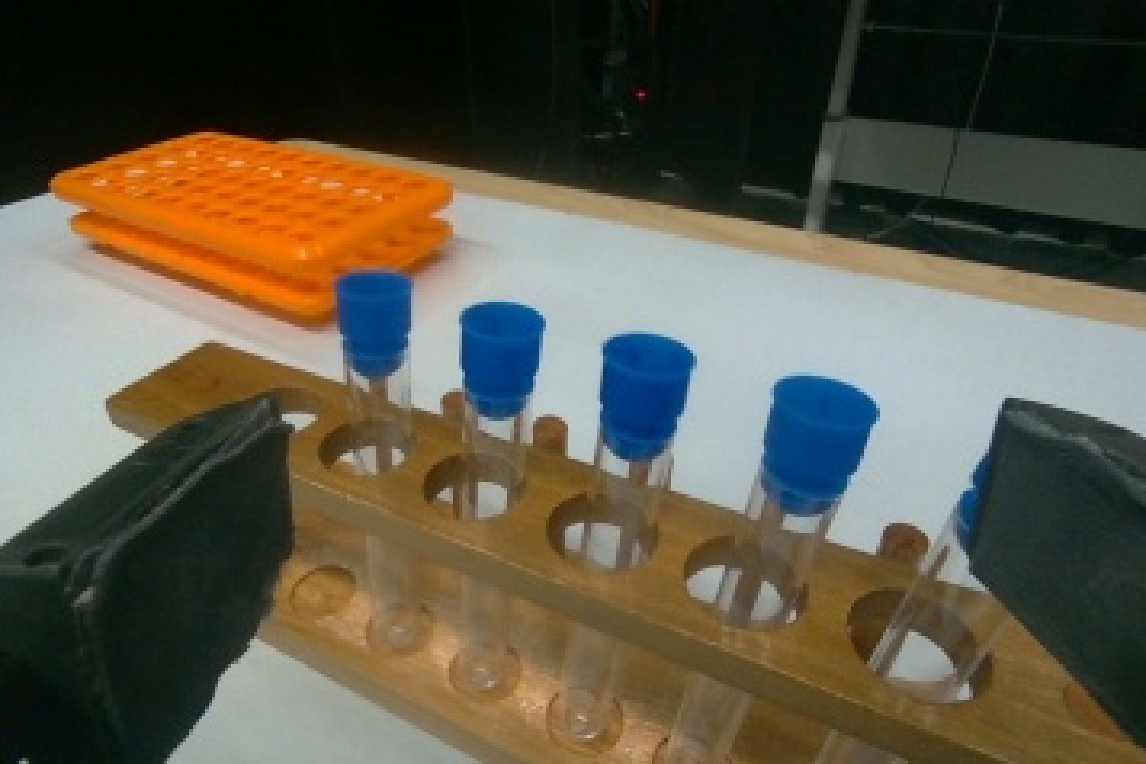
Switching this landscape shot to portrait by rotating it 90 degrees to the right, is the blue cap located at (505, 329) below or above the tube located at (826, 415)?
Above.
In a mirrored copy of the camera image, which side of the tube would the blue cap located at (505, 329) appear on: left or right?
Right.
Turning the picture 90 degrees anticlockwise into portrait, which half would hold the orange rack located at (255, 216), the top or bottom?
Bottom.
